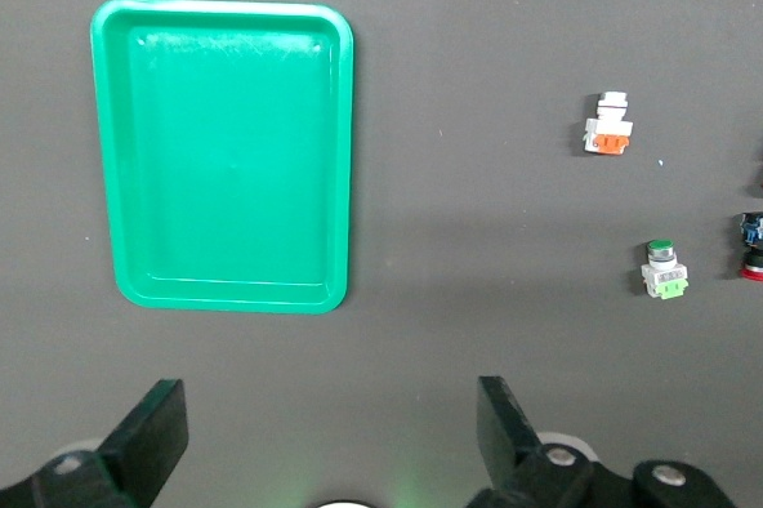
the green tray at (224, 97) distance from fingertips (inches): 17.5
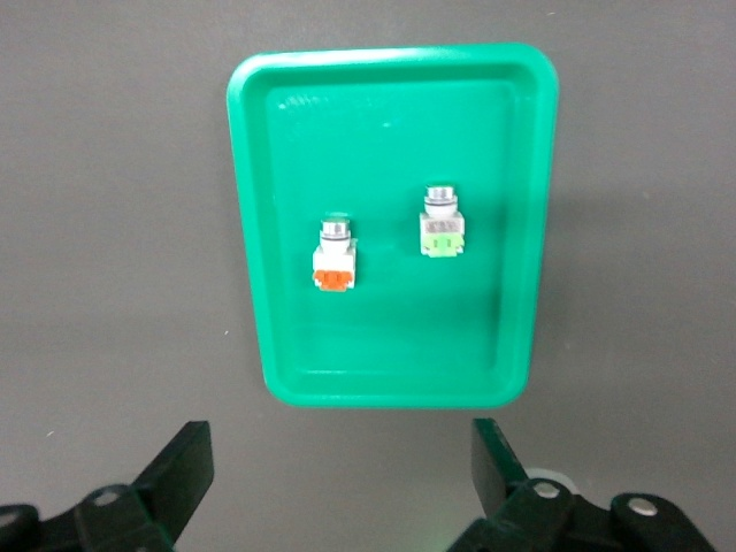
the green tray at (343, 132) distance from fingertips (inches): 11.7
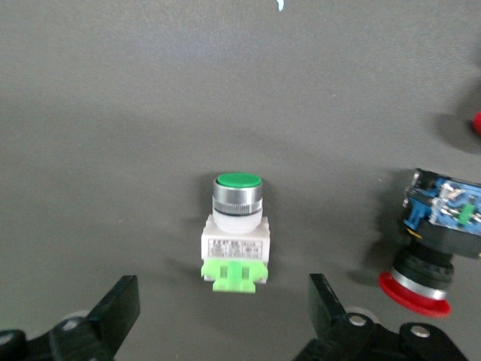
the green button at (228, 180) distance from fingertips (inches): 2.5
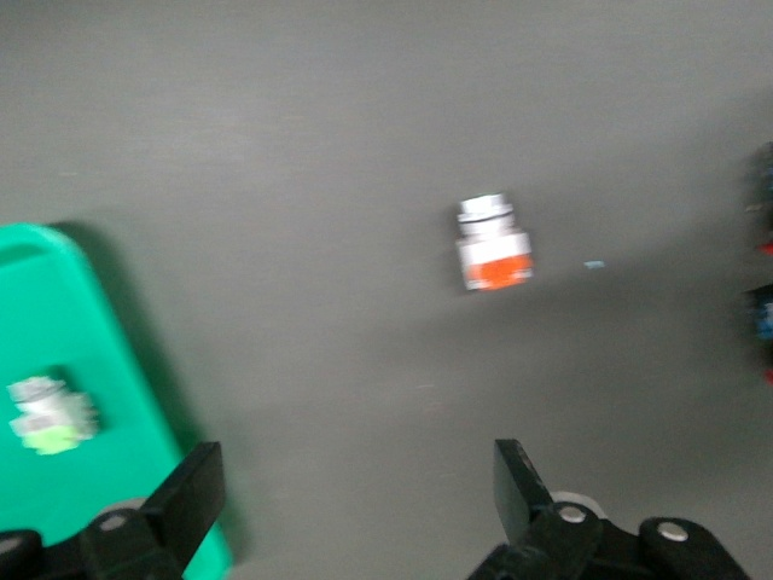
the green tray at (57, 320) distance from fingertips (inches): 12.6
